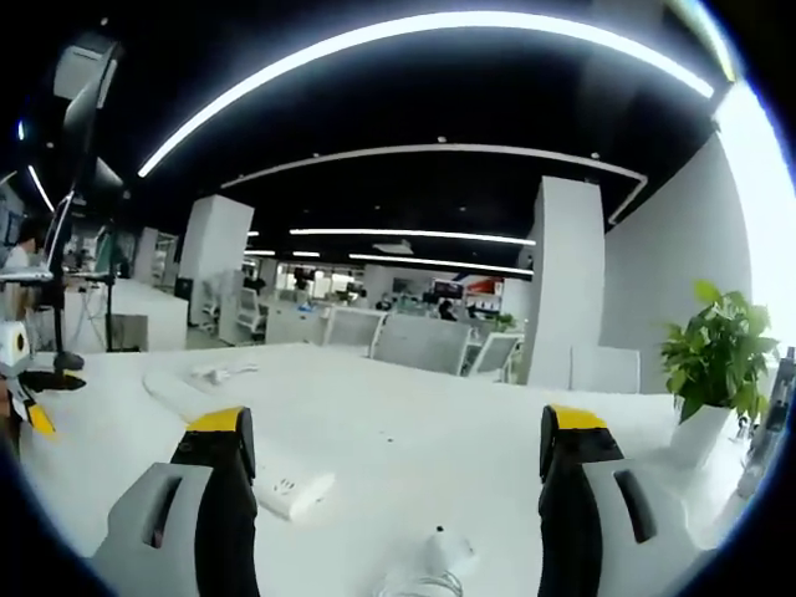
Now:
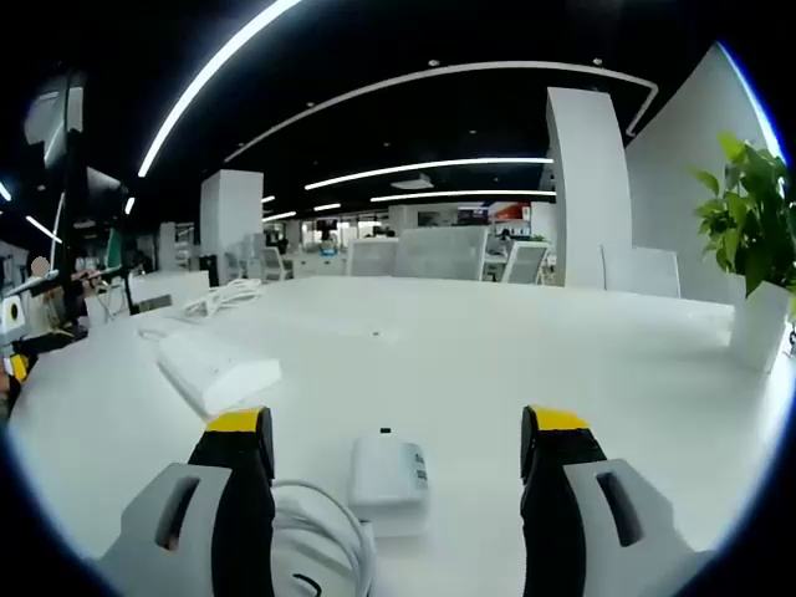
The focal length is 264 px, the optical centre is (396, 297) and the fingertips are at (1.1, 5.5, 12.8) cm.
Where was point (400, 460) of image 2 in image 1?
[459, 548]
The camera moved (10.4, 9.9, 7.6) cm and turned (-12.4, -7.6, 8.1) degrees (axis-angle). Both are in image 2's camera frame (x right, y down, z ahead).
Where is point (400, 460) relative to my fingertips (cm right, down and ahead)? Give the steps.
Same point in image 1: (459, 548)
Lens distortion: too large to triangulate
Depth by eye ≈ 10.4 cm
Right of the camera ≈ 0.2 cm
Down from the camera ≈ 7.4 cm
From the fingertips = (right, down, depth) - fingertips = (0.2, 7.4, 10.4) - (1.1, 5.5, 12.8) = (-0.9, 1.9, -2.4) cm
Between the fingers? no
